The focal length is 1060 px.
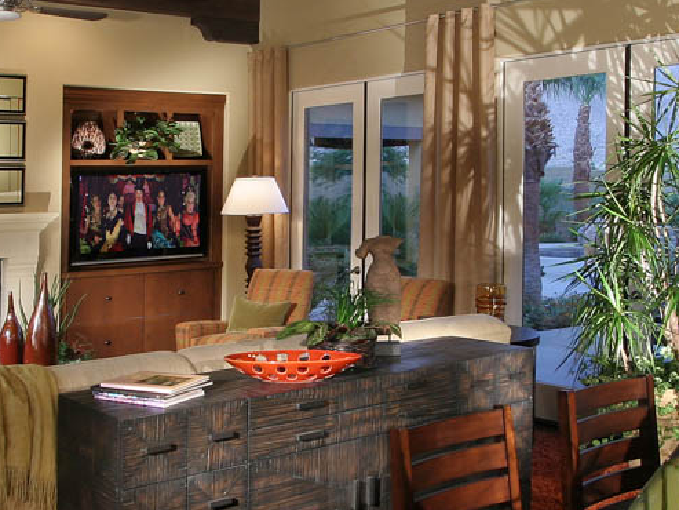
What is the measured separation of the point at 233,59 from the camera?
8454mm

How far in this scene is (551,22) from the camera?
571 centimetres

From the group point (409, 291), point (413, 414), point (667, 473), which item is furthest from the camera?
point (409, 291)

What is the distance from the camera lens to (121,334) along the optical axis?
806 cm

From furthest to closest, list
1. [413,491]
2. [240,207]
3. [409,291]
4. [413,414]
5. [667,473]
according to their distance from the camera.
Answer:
[240,207], [409,291], [413,414], [413,491], [667,473]

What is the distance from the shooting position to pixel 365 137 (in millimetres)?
7270

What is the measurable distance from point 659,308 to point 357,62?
3.40 metres

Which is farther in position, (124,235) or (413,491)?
(124,235)

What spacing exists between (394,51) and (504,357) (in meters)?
3.64

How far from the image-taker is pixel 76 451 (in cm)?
304

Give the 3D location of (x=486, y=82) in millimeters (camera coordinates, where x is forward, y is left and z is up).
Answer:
(6009, -837, 970)

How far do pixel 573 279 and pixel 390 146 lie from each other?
2.30 metres

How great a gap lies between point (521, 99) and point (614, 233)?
60.7 inches

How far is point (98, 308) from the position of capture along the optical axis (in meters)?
7.94

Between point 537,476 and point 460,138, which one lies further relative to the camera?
point 460,138

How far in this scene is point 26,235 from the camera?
7.53m

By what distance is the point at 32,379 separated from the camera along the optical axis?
10.3 ft

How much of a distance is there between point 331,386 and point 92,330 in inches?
198

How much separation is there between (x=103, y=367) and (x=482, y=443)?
1.44 m

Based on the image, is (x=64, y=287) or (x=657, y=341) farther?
(x=64, y=287)

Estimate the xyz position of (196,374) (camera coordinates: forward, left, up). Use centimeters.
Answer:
(328, 43, -37)

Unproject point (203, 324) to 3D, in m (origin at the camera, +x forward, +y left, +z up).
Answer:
(6.94, 0.87, -0.46)

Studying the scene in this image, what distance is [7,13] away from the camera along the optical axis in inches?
219
